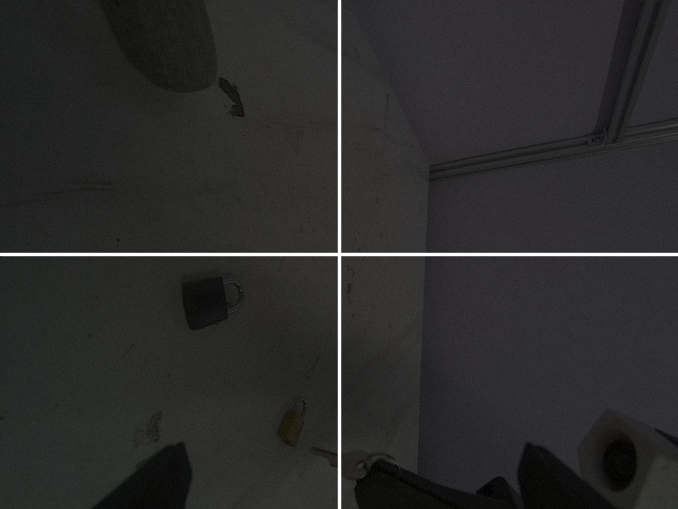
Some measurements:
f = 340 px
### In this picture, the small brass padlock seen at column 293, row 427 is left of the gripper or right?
My answer: left.

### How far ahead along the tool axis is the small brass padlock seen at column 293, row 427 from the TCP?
17.1 cm in the pointing direction.

